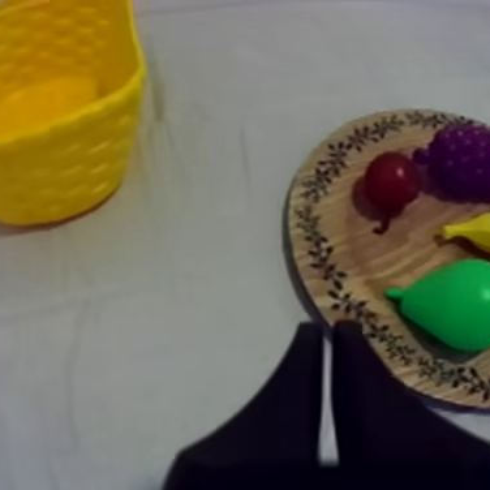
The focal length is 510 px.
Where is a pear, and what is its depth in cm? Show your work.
Position in the image: (459, 301)
Endpoints: (441, 269), (474, 349)
Apparent size = √((474 − 441)² + (349 − 269)²) = 87 px
Physical size ≈ 6.7 cm
Distance = focal length × physical size / apparent size = 510 × 6.7 / 87 = 39.3 cm
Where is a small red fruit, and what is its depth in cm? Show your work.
Position in the image: (391, 177)
Endpoints: (366, 171), (405, 206)
Apparent size = √((405 − 366)² + (206 − 171)²) = 52 px
Physical size ≈ 4.6 cm
Distance = focal length × physical size / apparent size = 510 × 4.6 / 52 = 45.1 cm
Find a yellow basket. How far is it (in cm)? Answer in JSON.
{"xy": [33, 173], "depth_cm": 32.7}
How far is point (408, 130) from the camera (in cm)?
53.1
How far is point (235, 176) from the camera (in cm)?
46.7
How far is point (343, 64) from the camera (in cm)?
60.5
